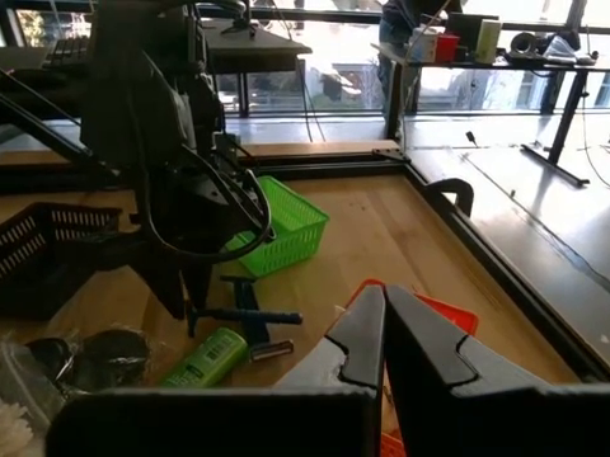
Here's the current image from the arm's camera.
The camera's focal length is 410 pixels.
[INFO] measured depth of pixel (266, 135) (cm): 310
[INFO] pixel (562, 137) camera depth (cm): 293
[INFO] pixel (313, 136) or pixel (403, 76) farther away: pixel (313, 136)
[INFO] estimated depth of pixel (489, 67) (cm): 224
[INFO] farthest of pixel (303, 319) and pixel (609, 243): pixel (609, 243)
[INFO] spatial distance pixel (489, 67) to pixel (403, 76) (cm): 50
